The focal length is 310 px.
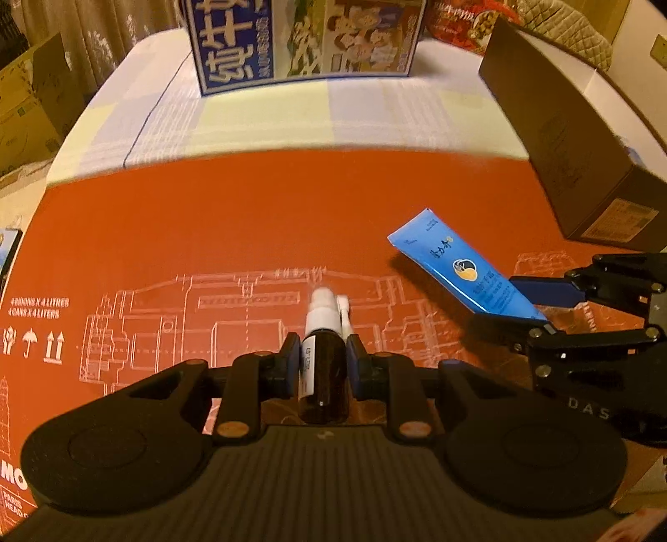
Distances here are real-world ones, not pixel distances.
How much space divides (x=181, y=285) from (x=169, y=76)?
0.343 metres

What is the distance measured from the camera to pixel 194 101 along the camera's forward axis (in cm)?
31.5

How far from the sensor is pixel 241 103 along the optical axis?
31.3cm

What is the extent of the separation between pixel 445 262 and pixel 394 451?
0.491 ft

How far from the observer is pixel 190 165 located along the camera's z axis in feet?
0.871

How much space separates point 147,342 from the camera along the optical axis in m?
0.183

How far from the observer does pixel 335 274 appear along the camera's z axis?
0.715 feet

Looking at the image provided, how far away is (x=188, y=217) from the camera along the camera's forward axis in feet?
0.773

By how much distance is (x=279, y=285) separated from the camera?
0.693ft

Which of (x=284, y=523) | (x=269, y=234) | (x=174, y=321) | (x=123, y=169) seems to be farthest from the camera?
(x=123, y=169)

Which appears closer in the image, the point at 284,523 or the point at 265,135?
the point at 284,523

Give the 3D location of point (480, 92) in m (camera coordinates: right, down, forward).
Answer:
(0.231, -0.256, 0.370)

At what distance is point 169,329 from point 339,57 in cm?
34.6

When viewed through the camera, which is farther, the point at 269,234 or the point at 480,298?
the point at 269,234

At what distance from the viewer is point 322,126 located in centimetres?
29.6

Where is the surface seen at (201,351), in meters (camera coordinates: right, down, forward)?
(-0.080, 0.055, 0.184)

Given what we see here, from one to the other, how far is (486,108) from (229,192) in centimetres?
35.5
